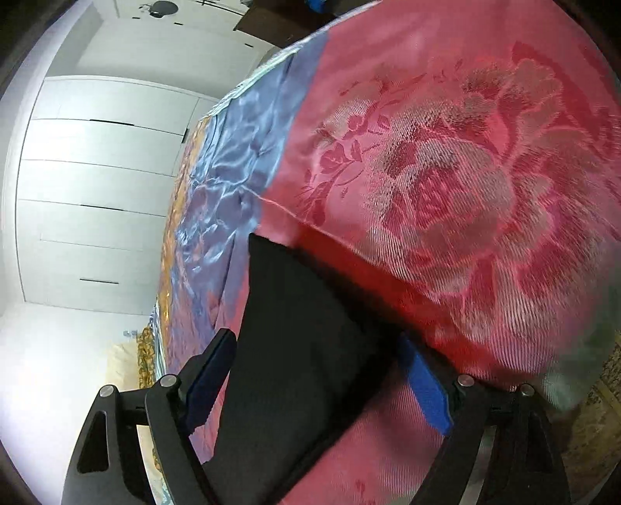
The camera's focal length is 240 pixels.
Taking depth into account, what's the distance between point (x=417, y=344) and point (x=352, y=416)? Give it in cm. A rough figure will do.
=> 6 cm
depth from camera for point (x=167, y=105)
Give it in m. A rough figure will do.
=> 1.45 m
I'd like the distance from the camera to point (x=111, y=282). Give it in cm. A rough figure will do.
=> 182 cm
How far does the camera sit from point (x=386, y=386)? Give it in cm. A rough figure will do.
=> 10 cm
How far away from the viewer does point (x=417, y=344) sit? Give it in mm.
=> 90 mm
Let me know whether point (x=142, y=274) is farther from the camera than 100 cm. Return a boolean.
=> true
